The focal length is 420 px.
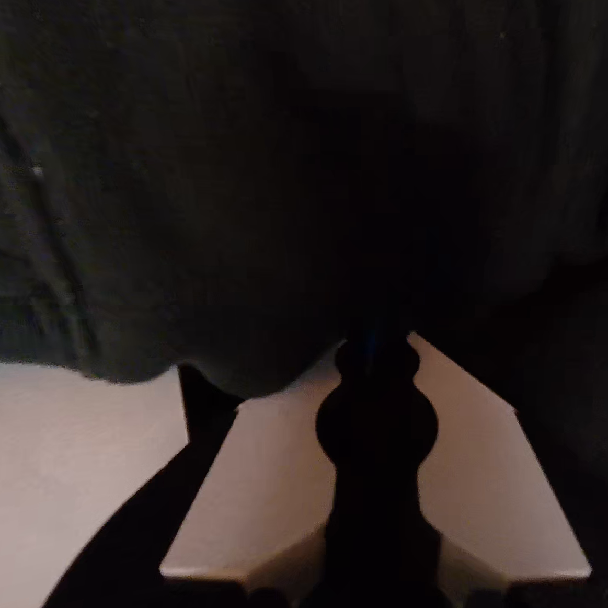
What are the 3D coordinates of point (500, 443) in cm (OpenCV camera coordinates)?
(4.1, 2.9, 7.8)

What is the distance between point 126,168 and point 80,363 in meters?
0.03

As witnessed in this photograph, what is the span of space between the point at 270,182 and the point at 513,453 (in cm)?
6.6

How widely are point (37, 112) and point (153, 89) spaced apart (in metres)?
0.01

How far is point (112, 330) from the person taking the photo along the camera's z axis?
0.07 m

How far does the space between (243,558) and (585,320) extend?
0.358ft

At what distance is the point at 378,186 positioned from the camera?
0.08m

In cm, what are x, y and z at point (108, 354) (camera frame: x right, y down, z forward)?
(-3.0, 0.9, 7.5)

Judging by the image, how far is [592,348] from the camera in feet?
0.35

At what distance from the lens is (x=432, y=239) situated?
0.297ft

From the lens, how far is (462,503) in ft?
0.22

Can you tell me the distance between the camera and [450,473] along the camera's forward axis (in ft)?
0.24

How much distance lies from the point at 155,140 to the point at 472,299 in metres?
0.08

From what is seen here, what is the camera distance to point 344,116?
7.3 centimetres

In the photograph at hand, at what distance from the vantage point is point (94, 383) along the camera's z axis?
4.14 inches

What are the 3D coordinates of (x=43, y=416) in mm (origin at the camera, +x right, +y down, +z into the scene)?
(-56, 26, 102)

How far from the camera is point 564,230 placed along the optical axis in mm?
101
